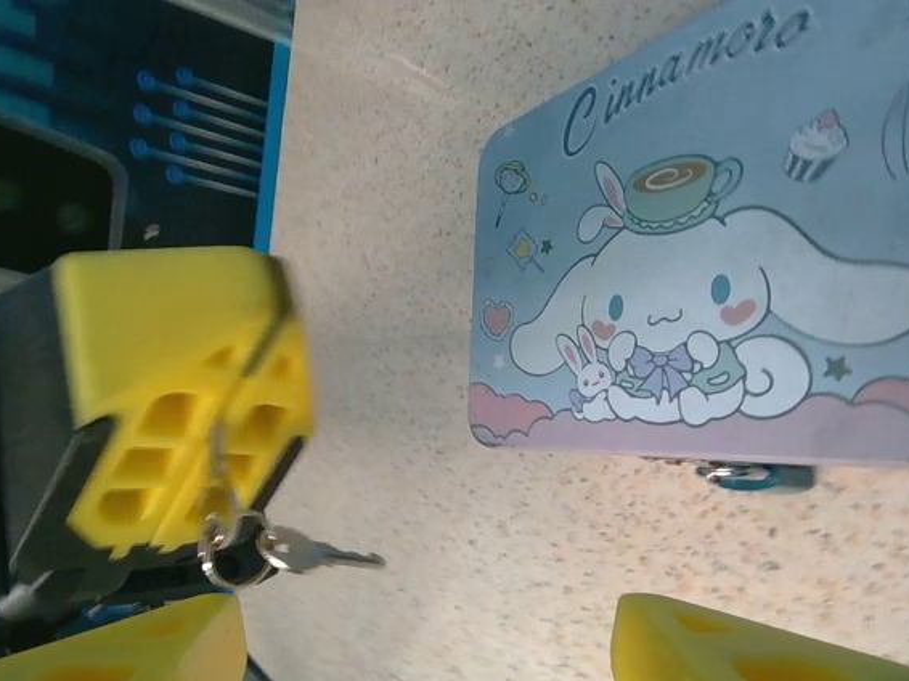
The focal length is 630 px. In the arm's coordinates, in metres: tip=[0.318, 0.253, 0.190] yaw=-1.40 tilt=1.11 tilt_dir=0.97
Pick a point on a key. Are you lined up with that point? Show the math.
Key: at (289, 550)
Where the gripper would land, going straight down: (905, 570)
Offset right in the picture: about -0.095 m
Offset up in the picture: about 0.008 m
Picture right, in the arm's axes = (cos(yaw), sin(yaw)) = (cos(-1.40), sin(-1.40)) = (0.170, -0.985)
Picture up, in the arm's axes = (-sin(yaw), cos(yaw)) = (0.985, 0.170)
Move = offset right * picture right + offset up * picture up = -0.095 * (0.170, -0.985) + 0.008 * (0.985, 0.170) = (-0.008, 0.095) m
Goal = tip + move = (0.318, 0.253) + (-0.008, 0.095) = (0.310, 0.348) m
Length of the move = sqrt((-0.008)^2 + 0.095^2) = 0.095 m
Lined up (within 0.02 m)? 0.095 >= 0.02, so no
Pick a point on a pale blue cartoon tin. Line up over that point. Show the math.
Pale blue cartoon tin: at (702, 260)
Where the gripper would land, going straight down: (905, 570)
Offset right in the picture: about -0.010 m
Offset up in the picture: about 0.086 m
Picture right, in the arm's axes = (cos(yaw), sin(yaw)) = (cos(-1.40), sin(-1.40)) = (0.170, -0.985)
Picture up, in the arm's axes = (-sin(yaw), cos(yaw)) = (0.985, 0.170)
Move = offset right * picture right + offset up * picture up = -0.010 * (0.170, -0.985) + 0.086 * (0.985, 0.170) = (0.083, 0.024) m
Goal = tip + move = (0.318, 0.253) + (0.083, 0.024) = (0.401, 0.277) m
Length of the move = sqrt(0.083^2 + 0.024^2) = 0.086 m
Lined up already (within 0.02 m)? 0.086 >= 0.02, so no
